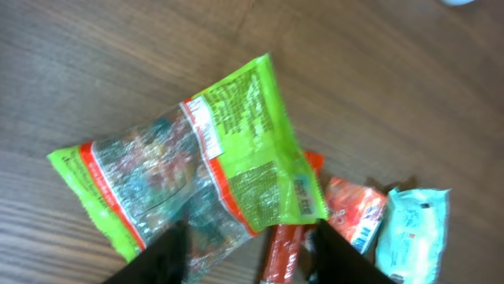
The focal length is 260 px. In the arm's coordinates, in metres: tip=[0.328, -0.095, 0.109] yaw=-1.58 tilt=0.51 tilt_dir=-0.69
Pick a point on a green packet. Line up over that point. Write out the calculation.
Green packet: at (209, 166)
Spot straight below the gripper: (205, 179)
Offset right in the image: about 0.002 m
Offset up in the image: about 0.009 m
Image right, in the arm's axes = (cos(yaw), sin(yaw)) = (cos(-1.58), sin(-1.58)) = (-0.009, -1.000)
Image up, in the arm's axes = (-sin(yaw), cos(yaw)) = (1.000, -0.009)
Move = offset right * image right + offset up * image up = 0.002 * (-0.009, -1.000) + 0.009 * (1.000, -0.009) = (0.009, -0.002) m
New position = tip + move = (0.328, -0.095) + (0.009, -0.002) = (0.337, -0.097) m
Length of the move = sqrt(0.009^2 + (-0.002)^2) = 0.009 m
Lined up to begin with (within 0.02 m)? 0.009 < 0.02, so yes
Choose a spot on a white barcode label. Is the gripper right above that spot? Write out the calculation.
White barcode label: at (198, 106)
Spot straight below the gripper: (205, 179)
Offset right in the image: about -0.006 m
Offset up in the image: about 0.052 m
Image right, in the arm's axes = (cos(yaw), sin(yaw)) = (cos(-1.58), sin(-1.58)) = (-0.009, -1.000)
Image up, in the arm's axes = (-sin(yaw), cos(yaw)) = (1.000, -0.009)
Move = offset right * image right + offset up * image up = -0.006 * (-0.009, -1.000) + 0.052 * (1.000, -0.009) = (0.052, 0.006) m
New position = tip + move = (0.328, -0.095) + (0.052, 0.006) = (0.380, -0.089) m
Length of the move = sqrt(0.052^2 + 0.006^2) = 0.052 m
Lined up (within 0.02 m)? 0.052 >= 0.02, so no
